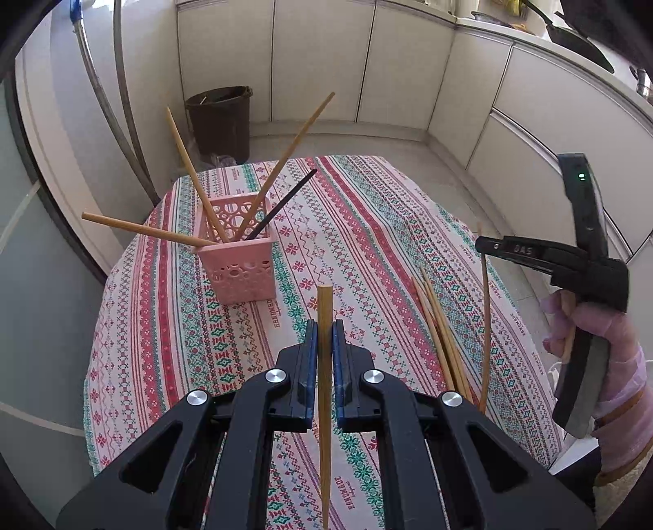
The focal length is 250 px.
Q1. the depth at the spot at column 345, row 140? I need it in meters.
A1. 1.113 m

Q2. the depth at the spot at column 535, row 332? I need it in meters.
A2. 0.577 m

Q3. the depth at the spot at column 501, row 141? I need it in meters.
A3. 0.685 m

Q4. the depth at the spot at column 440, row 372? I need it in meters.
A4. 0.251 m

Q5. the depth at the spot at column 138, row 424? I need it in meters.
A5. 0.174 m

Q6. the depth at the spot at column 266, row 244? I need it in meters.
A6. 0.213 m

